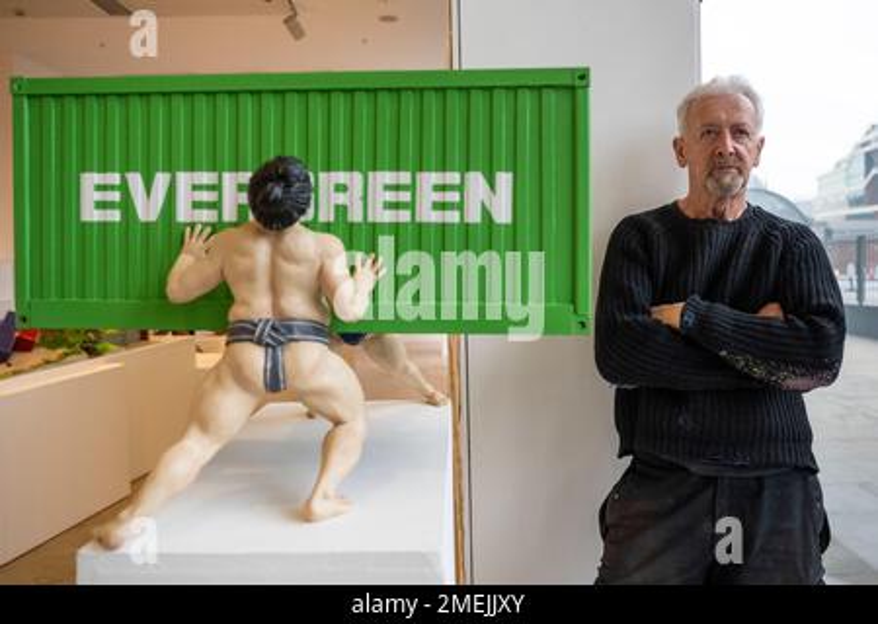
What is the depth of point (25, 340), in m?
3.034
